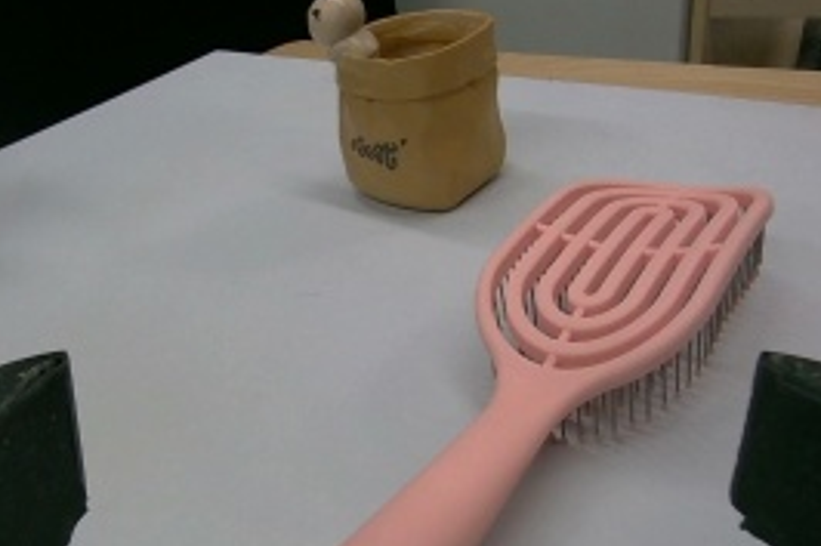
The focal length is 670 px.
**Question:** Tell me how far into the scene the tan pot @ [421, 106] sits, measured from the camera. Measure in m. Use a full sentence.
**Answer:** The tan pot @ [421, 106] appears at a camera distance of 0.298 m.

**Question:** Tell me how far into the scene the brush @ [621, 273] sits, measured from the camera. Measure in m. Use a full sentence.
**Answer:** The brush @ [621, 273] appears at a camera distance of 0.209 m.

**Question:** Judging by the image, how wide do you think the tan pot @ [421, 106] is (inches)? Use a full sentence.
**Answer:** The estimated width of the tan pot @ [421, 106] is 2.9 in.

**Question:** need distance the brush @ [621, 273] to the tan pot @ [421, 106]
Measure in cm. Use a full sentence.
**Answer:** Taking depth into account, the brush @ [621, 273] and the tan pot @ [421, 106] are 13.2 cm apart.

